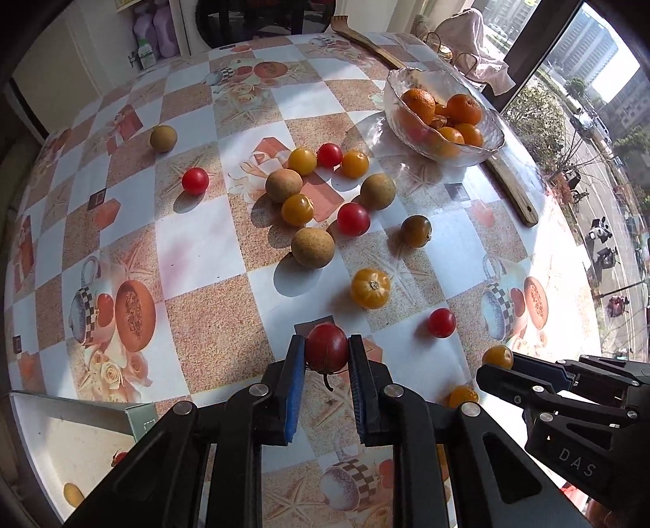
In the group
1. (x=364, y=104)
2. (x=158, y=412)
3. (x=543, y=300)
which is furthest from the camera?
(x=364, y=104)

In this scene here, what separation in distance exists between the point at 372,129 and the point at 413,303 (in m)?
0.166

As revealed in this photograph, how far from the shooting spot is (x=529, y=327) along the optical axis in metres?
0.171

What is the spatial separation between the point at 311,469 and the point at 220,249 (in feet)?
0.530

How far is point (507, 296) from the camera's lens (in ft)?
0.582

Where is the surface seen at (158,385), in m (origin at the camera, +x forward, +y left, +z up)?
(0.129, 0.114, -0.081)

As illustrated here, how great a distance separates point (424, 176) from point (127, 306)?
0.875 feet

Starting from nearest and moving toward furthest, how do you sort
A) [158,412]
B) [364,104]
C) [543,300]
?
[158,412], [543,300], [364,104]

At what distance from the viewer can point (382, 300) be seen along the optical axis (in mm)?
145

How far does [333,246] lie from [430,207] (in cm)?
9.8

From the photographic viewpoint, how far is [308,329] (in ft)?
0.506

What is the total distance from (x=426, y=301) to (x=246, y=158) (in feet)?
0.591

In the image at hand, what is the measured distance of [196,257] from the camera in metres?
0.160

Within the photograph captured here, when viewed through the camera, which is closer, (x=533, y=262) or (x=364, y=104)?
(x=533, y=262)

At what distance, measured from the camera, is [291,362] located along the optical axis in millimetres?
91

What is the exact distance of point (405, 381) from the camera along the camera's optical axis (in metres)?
0.149

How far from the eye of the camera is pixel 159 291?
5.88 inches

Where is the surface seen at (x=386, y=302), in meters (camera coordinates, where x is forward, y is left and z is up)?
(0.148, -0.037, -0.023)

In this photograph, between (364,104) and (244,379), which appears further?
(364,104)

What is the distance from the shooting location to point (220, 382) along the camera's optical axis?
5.38 inches

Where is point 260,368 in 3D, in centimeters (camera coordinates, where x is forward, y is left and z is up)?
(14.3, 4.0, -6.4)

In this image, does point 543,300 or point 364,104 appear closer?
point 543,300

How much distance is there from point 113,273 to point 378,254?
208 mm
